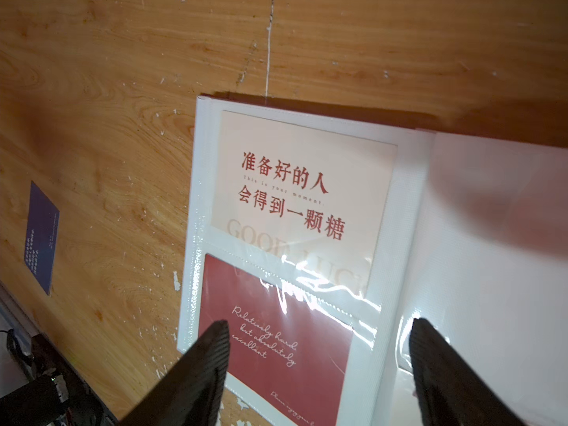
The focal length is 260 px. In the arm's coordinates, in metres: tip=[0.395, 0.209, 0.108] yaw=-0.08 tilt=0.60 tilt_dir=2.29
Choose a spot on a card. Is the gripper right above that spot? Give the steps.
Card: at (290, 346)
Where the gripper would land: (378, 266)
Offset right in the picture ~ -0.068 m
Offset up in the picture ~ -0.072 m
Picture right, in the arm's axes = (cos(yaw), sin(yaw)) = (cos(-0.08), sin(-0.08)) = (0.997, -0.080)
Picture up, in the arm's axes = (-sin(yaw), cos(yaw)) = (0.080, 0.997)
Move = offset right * picture right + offset up * picture up = -0.068 * (0.997, -0.080) + (-0.072) * (0.080, 0.997) = (-0.074, -0.066) m
Target = tip + move = (0.395, 0.209) + (-0.074, -0.066) = (0.321, 0.143) m
Length of the move = sqrt((-0.074)**2 + (-0.066)**2) = 0.099 m
Lined up (within 0.02 m)? 0.099 >= 0.02, so no
